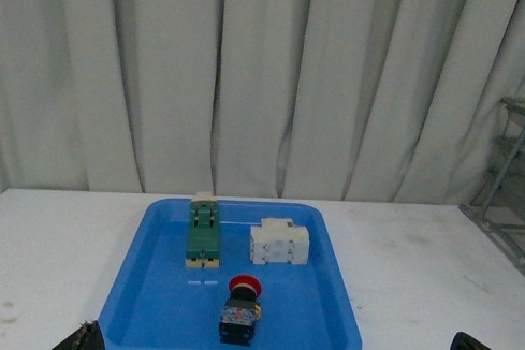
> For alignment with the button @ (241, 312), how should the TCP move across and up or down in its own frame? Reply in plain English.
Shift 0.2 centimetres right and 22.0 centimetres down.
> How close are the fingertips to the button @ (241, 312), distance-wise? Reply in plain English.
approx 34.7 centimetres
